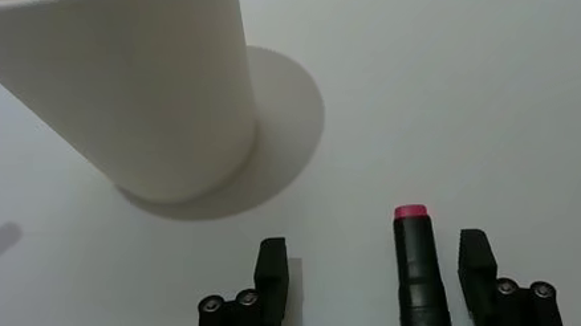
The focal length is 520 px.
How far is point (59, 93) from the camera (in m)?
0.136
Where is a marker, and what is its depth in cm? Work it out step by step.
Pixel: (423, 310)
Endpoints: (400, 288), (442, 283)
Size in pixels = √((442 - 400)² + (288 - 283)²) = 42 px
Physical size ≈ 1.4 cm
Distance from the camera = focal length × physical size / size in pixels = 520 × 1.4 / 42 = 17.3 cm
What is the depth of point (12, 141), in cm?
22.7
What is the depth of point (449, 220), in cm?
19.6
